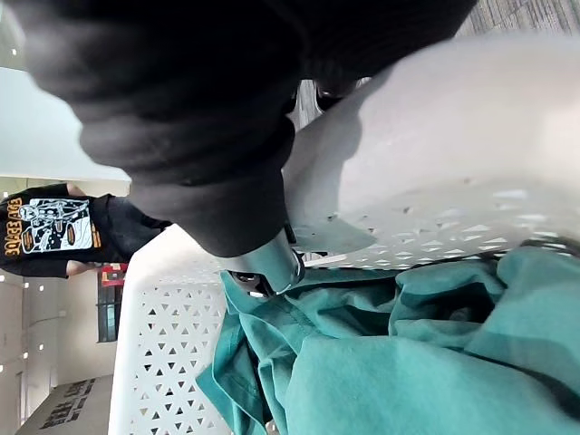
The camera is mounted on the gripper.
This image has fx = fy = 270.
Find the distance between the spot at x=323, y=105 and the camera.

It's about 10.3 cm away.

For the spot at x=133, y=296 and the spot at x=168, y=258, whose distance to the camera is larger?

Farther: the spot at x=133, y=296

the spot at x=126, y=418 further from lens than the spot at x=315, y=229

yes

What depth does the camera see the spot at x=552, y=350 at?

It's roughly 7.1 cm from the lens.

How far is the spot at x=552, y=350 from the spot at x=126, y=418?

The distance is about 24.0 cm.

What's the distance from my viewpoint to the spot at x=330, y=221?

Approximately 8.4 cm.

